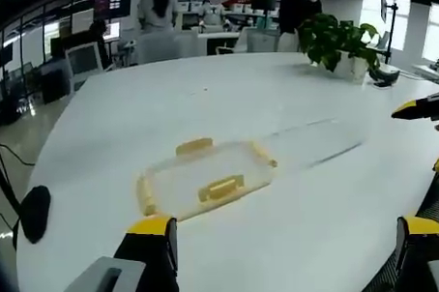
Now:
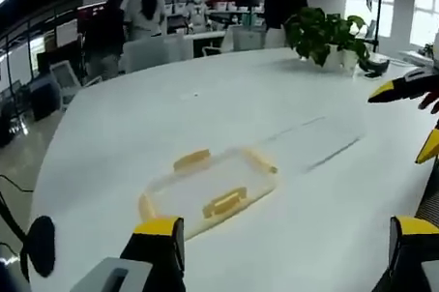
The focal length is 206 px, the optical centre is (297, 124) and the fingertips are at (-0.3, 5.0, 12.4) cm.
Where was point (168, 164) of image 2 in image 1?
[171, 148]
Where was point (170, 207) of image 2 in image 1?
[167, 188]
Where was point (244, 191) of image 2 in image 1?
[241, 179]
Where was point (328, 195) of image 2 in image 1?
[327, 192]
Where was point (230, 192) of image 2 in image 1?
[227, 179]
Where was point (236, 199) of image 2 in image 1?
[233, 186]
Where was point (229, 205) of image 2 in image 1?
[225, 191]
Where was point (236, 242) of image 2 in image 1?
[229, 228]
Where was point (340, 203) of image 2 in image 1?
[339, 201]
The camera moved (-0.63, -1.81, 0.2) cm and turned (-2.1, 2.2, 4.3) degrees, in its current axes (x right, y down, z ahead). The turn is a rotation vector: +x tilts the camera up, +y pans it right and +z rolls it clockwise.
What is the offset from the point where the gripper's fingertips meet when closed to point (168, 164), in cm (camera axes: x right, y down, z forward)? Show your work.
Same point in image 1: (171, 148)
Lens distortion: too large to triangulate
Estimated depth ≈ 28.6 cm
Right of the camera ≈ -21.3 cm
Down from the camera ≈ 6.7 cm
From the fingertips = (right, down, depth) - fingertips = (-21.3, 6.7, 28.6) - (-0.3, 5.0, 12.4) = (-21.0, 1.7, 16.2) cm
Would the fingertips close on that exact spot? no
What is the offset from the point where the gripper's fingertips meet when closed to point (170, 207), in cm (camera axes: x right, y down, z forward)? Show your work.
Same point in image 1: (167, 188)
Lens distortion: too large to triangulate
Estimated depth ≈ 21.8 cm
Right of the camera ≈ -16.9 cm
Down from the camera ≈ 11.0 cm
From the fingertips = (right, down, depth) - fingertips = (-16.9, 11.0, 21.8) - (-0.3, 5.0, 12.4) = (-16.6, 6.0, 9.4) cm
Would the fingertips close on that exact spot? no
